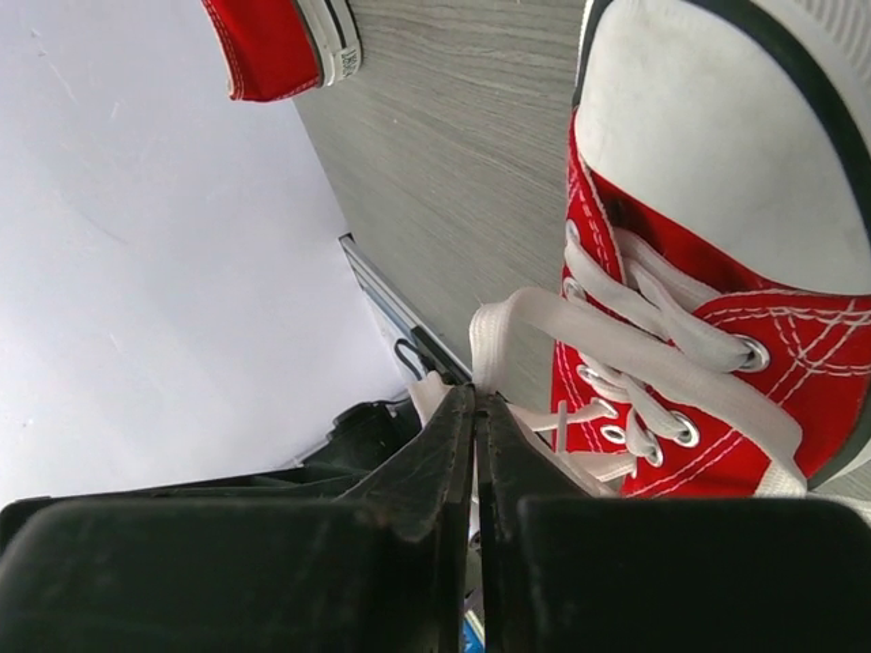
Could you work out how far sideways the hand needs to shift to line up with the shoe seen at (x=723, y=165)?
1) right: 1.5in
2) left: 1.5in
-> 1) right: 1.5in
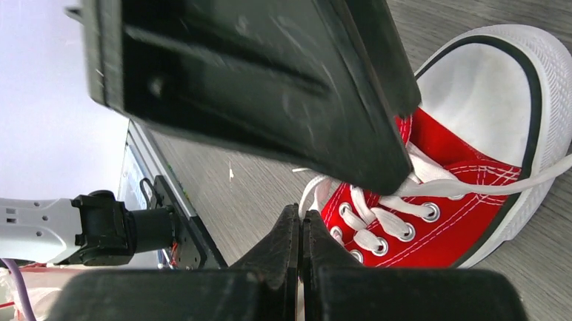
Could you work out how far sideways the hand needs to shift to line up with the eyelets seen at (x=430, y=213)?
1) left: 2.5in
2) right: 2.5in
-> 2) right: 2.5in
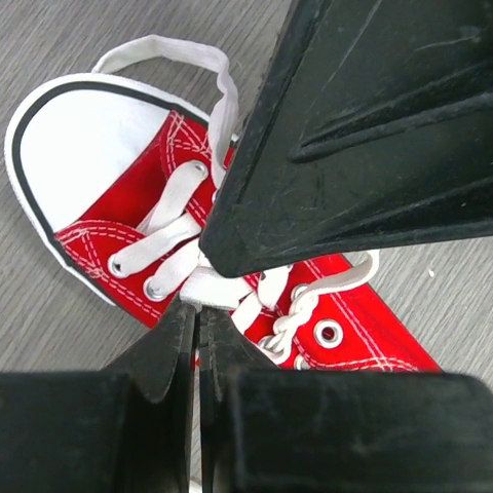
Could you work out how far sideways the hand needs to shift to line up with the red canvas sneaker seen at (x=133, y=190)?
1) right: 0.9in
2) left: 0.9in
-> 2) left: 0.9in
